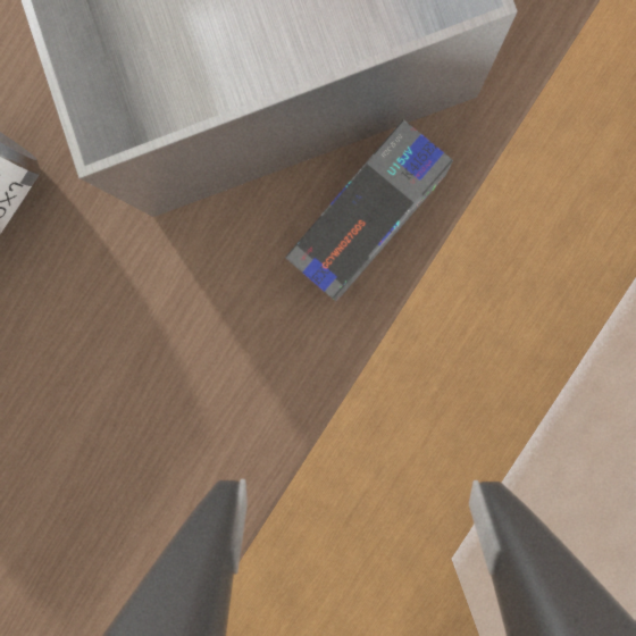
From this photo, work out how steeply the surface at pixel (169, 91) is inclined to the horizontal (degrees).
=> 0
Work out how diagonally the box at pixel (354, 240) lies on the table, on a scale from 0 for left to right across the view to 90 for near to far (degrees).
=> 49
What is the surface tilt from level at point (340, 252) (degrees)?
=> 0
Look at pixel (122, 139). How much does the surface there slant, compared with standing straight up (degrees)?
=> 0
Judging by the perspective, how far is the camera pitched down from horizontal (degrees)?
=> 85
